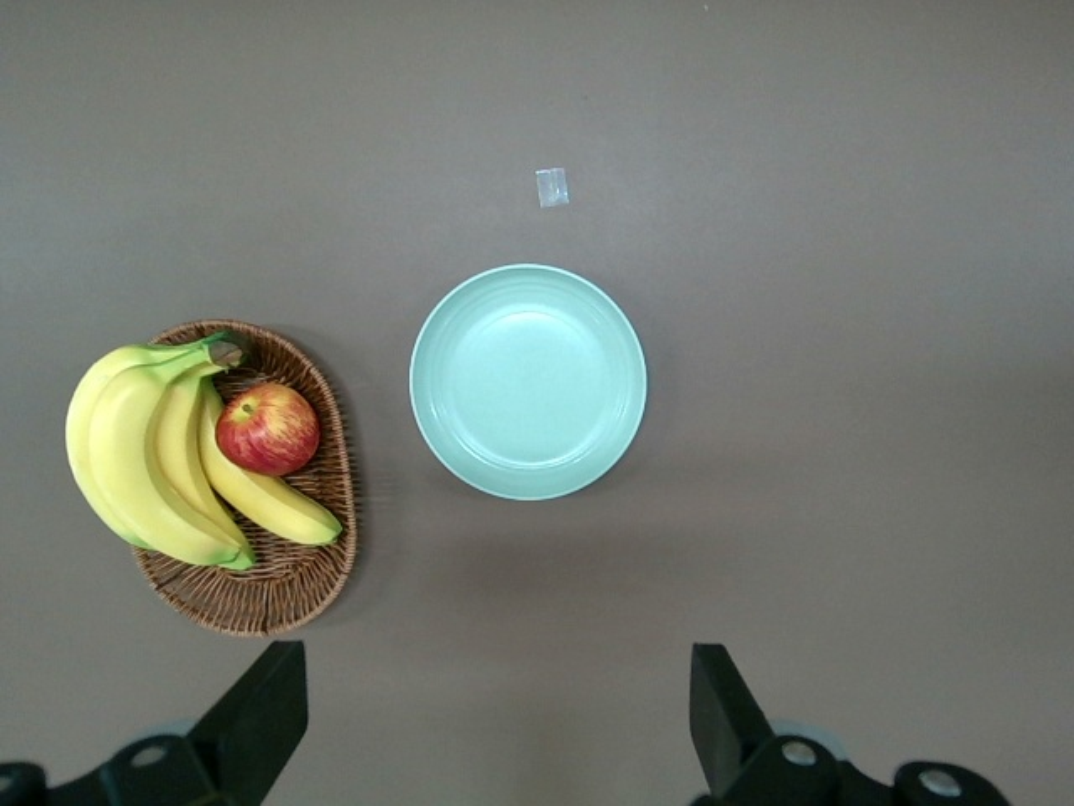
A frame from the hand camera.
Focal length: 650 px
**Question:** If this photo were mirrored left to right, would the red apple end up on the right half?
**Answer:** yes

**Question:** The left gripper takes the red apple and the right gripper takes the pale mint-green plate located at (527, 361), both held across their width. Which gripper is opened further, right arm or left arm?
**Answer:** right arm

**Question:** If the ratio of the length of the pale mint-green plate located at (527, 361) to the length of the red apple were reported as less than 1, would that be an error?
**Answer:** yes

